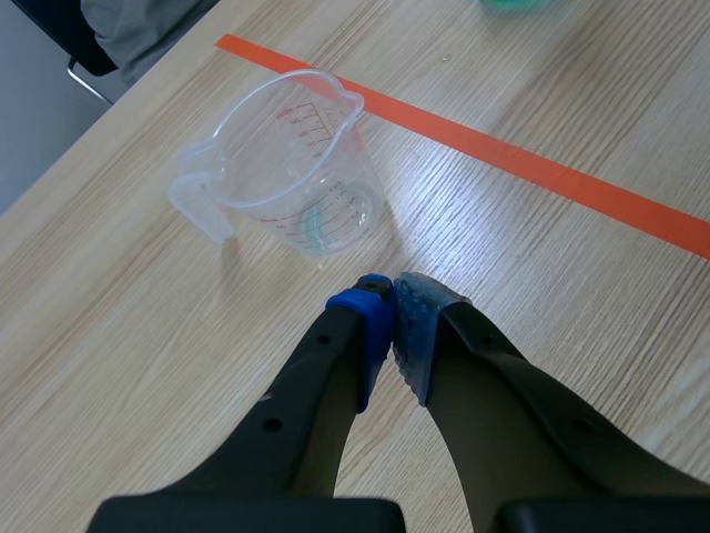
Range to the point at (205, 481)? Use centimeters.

approximately 5.4 cm

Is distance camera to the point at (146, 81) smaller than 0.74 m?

yes

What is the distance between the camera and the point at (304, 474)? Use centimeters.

approximately 6.1 cm

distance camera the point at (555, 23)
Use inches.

approximately 12.6 in

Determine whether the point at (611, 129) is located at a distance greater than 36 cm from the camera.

no

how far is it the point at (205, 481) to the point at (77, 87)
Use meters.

approximately 1.064 m

